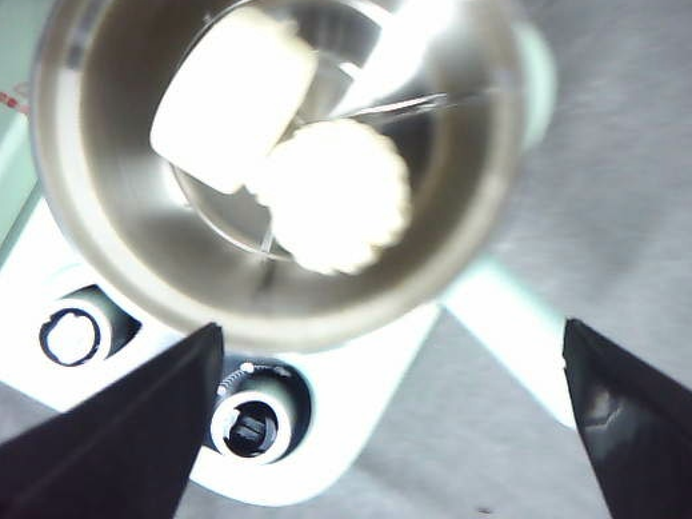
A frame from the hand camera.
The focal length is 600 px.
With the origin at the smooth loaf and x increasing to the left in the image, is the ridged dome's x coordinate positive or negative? Negative
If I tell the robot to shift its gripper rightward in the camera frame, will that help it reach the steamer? No
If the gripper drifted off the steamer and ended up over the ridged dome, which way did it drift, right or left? Right
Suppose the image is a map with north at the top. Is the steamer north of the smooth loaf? No
